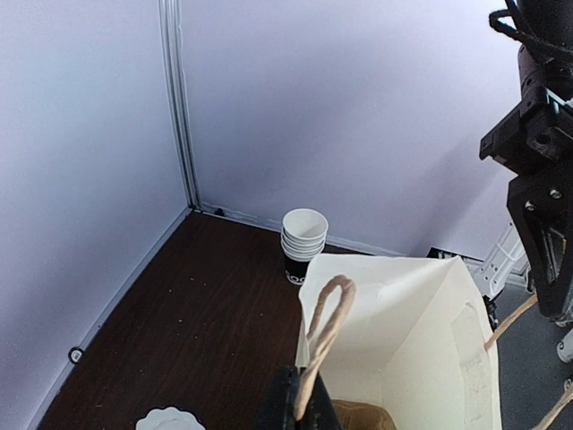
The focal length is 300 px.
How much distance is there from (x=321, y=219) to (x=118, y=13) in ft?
1.966

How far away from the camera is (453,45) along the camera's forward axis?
17.92 inches

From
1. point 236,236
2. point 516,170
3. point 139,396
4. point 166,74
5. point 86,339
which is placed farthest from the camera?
point 236,236

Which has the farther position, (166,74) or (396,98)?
(166,74)

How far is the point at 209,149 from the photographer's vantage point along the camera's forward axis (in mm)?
766

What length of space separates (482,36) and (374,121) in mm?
297

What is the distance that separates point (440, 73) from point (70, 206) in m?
0.760

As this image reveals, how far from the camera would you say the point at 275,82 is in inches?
24.02

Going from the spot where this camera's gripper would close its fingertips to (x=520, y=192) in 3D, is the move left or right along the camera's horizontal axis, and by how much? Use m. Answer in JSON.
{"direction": "right", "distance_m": 0.132}

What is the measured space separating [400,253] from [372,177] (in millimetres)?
253

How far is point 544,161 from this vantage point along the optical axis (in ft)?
0.406

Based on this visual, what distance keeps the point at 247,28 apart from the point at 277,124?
0.236 meters

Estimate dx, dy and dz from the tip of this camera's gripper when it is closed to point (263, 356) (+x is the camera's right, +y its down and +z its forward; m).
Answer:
(-0.060, 0.198, 0.444)

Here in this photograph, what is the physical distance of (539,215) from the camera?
5.47 inches

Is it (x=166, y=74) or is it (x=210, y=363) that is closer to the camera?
(x=210, y=363)

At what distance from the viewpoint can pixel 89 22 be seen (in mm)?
373

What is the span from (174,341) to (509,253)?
63.7 centimetres

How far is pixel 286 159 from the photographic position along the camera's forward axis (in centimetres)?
72.9

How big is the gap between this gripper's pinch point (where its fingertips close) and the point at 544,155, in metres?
0.158

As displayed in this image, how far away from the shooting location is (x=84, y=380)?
446mm

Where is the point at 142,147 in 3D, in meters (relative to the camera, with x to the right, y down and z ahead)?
(-0.353, -0.179, 0.628)

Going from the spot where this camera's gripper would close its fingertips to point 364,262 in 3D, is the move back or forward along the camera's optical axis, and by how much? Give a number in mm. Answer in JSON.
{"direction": "forward", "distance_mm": 157}

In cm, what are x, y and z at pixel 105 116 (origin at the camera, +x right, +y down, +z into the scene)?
(-37.7, -21.6, 49.4)

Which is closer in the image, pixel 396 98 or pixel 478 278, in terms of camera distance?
pixel 478 278

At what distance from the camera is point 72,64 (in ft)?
1.236

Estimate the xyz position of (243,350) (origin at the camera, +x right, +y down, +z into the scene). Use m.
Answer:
(-0.097, 0.244, 0.542)

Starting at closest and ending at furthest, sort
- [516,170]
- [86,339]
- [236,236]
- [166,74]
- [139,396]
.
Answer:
[516,170], [139,396], [86,339], [166,74], [236,236]
